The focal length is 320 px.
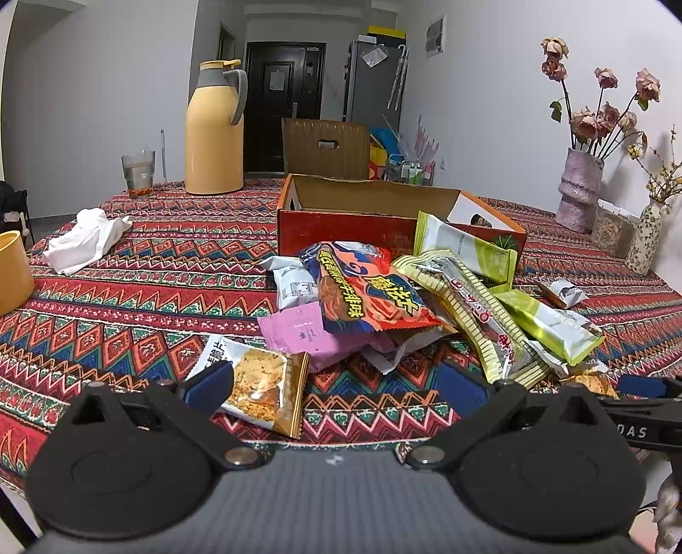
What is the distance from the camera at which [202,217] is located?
1.664 ft

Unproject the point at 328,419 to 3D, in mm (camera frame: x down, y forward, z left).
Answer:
(87, 192, 5)

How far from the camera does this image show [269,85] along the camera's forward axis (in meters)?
4.03

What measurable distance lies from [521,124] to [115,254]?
1.51 metres

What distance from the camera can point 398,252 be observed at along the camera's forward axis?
36.7cm

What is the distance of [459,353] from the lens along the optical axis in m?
0.26

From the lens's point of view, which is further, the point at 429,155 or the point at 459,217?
the point at 429,155

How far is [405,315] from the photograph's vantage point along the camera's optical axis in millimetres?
221

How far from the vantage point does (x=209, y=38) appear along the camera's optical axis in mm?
2258

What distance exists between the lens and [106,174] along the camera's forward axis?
7.756ft

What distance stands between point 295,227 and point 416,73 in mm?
2791

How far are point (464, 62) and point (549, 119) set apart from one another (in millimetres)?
930

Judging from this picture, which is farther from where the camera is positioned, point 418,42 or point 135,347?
point 418,42

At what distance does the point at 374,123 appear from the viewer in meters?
2.89

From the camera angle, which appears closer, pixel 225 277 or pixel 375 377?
pixel 375 377

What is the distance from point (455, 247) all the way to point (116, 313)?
368 mm

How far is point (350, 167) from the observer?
1.30 metres

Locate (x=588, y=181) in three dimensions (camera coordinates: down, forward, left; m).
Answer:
(-0.287, 0.645, -0.704)

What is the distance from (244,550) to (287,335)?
0.675ft

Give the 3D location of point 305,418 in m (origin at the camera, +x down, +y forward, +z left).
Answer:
(0.085, 0.191, 0.020)

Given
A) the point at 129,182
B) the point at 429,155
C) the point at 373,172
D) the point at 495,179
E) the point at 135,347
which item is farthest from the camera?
the point at 429,155

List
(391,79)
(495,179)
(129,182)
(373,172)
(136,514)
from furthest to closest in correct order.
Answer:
(391,79) → (373,172) → (495,179) → (129,182) → (136,514)

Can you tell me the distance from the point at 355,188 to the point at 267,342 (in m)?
0.38
